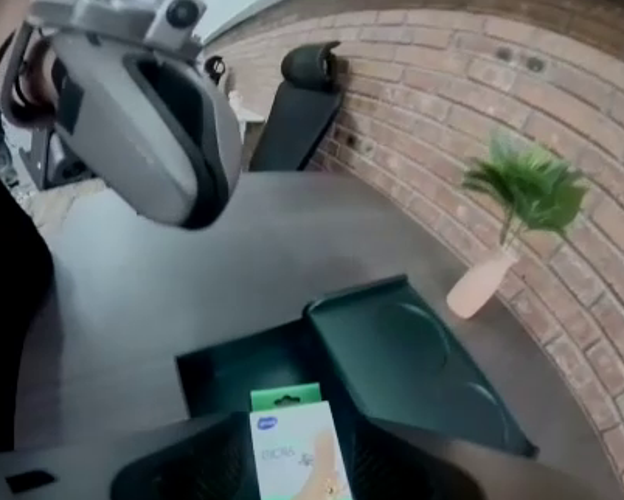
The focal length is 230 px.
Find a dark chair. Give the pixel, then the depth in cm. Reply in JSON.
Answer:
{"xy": [308, 92], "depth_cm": 82.1}

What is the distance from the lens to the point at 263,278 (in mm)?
341

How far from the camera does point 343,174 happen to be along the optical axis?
77.9 centimetres

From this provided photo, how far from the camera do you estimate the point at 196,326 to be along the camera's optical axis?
0.256 meters

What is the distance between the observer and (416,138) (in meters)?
0.605

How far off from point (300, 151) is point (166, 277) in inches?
24.90

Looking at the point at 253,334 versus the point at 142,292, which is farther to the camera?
the point at 142,292

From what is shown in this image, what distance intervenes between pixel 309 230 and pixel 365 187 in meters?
0.355

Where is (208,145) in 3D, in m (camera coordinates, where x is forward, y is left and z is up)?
(0.092, 0.042, 0.045)

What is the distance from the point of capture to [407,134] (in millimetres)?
626

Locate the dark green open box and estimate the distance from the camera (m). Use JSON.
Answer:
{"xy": [214, 370], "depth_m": 0.206}

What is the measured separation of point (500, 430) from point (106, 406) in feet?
1.302

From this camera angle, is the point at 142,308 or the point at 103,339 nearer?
the point at 103,339

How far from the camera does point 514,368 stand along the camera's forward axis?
0.973 ft

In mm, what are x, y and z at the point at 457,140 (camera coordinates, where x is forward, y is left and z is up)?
(508, -341, 274)

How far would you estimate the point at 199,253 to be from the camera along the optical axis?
35.8cm

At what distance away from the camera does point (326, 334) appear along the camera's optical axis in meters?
0.200

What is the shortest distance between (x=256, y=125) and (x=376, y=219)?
4.186 ft

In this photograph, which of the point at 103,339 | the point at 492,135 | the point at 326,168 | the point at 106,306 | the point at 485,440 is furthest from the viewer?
the point at 326,168
